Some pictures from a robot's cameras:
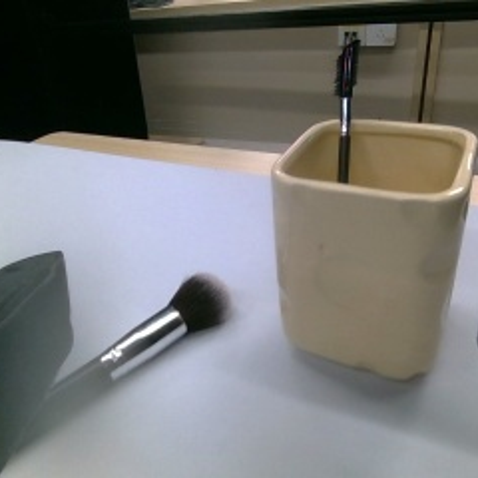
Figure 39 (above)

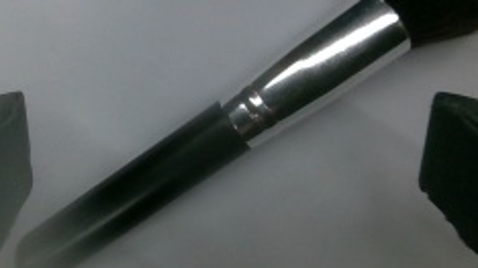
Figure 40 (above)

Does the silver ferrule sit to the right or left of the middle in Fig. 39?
Left

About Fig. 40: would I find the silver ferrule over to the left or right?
Right

